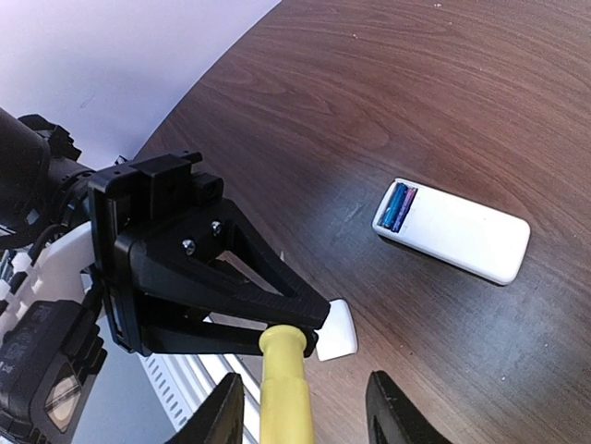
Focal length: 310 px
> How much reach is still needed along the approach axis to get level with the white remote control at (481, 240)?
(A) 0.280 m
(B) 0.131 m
B
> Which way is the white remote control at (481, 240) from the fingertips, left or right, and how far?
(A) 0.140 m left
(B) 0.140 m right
B
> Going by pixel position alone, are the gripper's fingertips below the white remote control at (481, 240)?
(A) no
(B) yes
B
